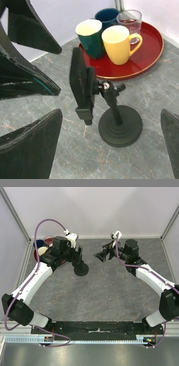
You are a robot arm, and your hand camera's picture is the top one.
- If I'm looking through this camera, how far away is the blue mug near x=107, y=16? Answer in a sentence.
- The distance between the lens and the blue mug near x=107, y=16 is 632 mm.
- Please work out how wide the yellow mug near x=116, y=45 is. Tell me briefly.
- The yellow mug near x=116, y=45 has a width of 112 mm.
- farther from camera: the red tray near x=149, y=49 or the yellow mug near x=116, y=45? Answer in a sentence.
- Between the red tray near x=149, y=49 and the yellow mug near x=116, y=45, the greater distance from the camera belongs to the red tray.
